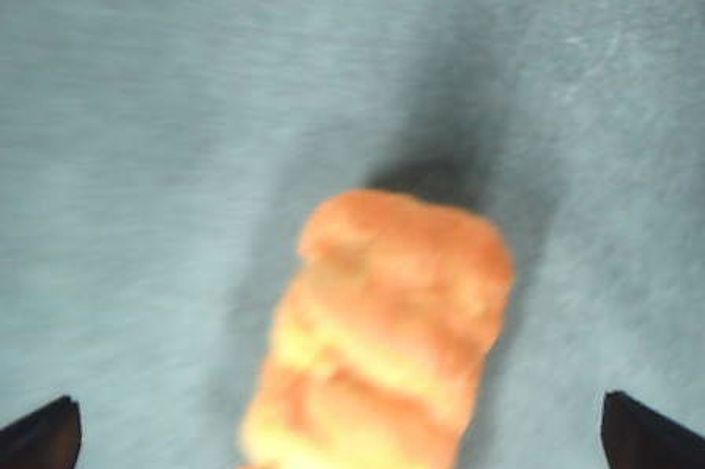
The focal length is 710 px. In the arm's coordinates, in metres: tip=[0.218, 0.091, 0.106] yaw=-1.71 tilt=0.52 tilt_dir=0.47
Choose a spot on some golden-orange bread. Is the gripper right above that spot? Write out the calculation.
Golden-orange bread: at (387, 318)
Where the gripper would land: (390, 389)
Gap right in the picture ≈ -0.001 m
Gap up in the picture ≈ 0.015 m
Picture right, in the arm's axes = (cos(yaw), sin(yaw)) = (cos(-1.71), sin(-1.71)) = (-0.139, -0.990)
Picture up, in the arm's axes = (-sin(yaw), cos(yaw)) = (0.990, -0.139)
Move = gap right × picture right + gap up × picture up = -0.001 × (-0.139, -0.990) + 0.015 × (0.990, -0.139) = (0.015, -0.001) m
Goal = tip + move = (0.218, 0.091) + (0.015, -0.001) = (0.233, 0.090) m
Length of the move = √(0.015² + (-0.001)²) = 0.015 m
Lined up (within 0.02 m)? 0.015 < 0.02, so yes
